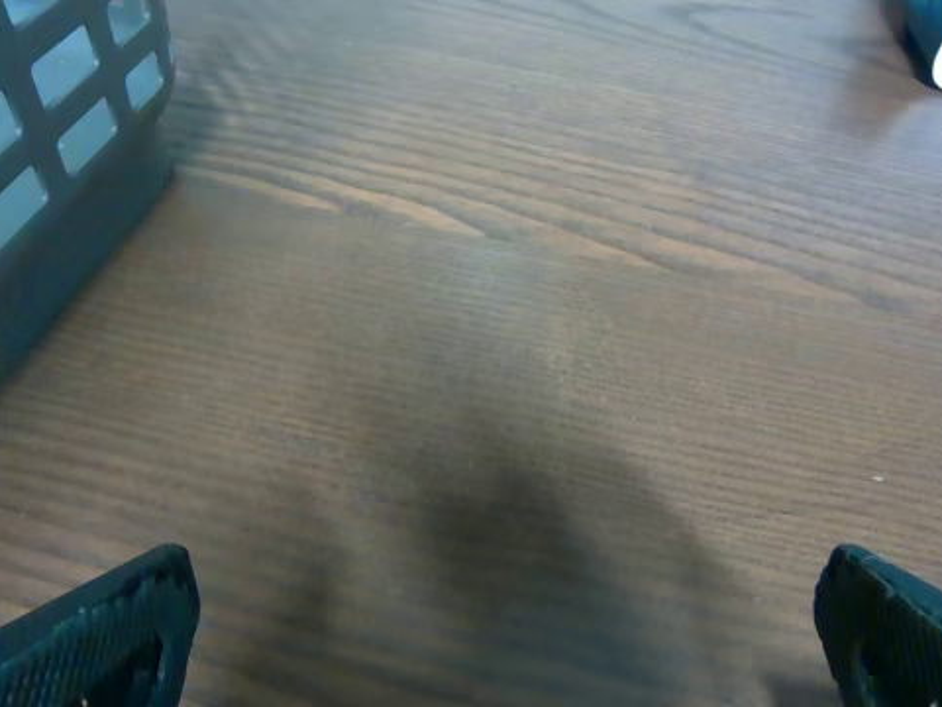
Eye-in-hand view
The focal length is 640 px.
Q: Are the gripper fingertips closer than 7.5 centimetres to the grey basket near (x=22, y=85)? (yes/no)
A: no
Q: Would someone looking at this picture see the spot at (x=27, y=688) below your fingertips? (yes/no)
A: yes
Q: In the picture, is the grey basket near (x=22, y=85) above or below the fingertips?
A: above
